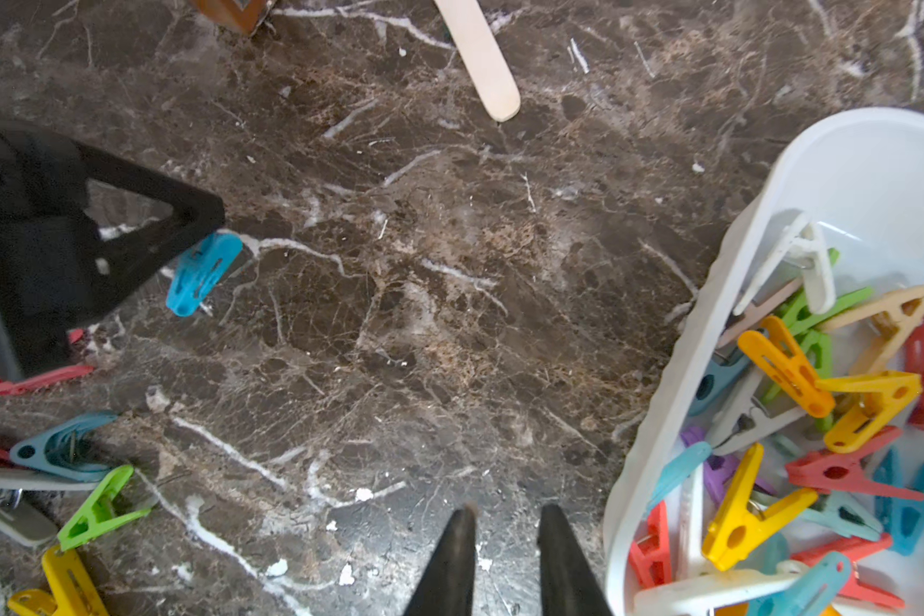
Based on the wrist camera, what up or down move of the end effector aligns it with the blue clothespin? Roughly is fine.
0.02 m up
The gripper should point straight at the white round-cornered storage box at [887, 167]. How far must it move in each in-plane direction? Roughly is fine.
0.17 m to the right, 0.07 m up
to reach the blue clothespin do the jaws go right?
no
How much farther forward along the gripper's pointing direction is the blue clothespin than the fingertips? Roughly is fine.
approximately 0.13 m
remaining TCP advance to the white round-cornered storage box? Roughly is fine.
approximately 0.12 m
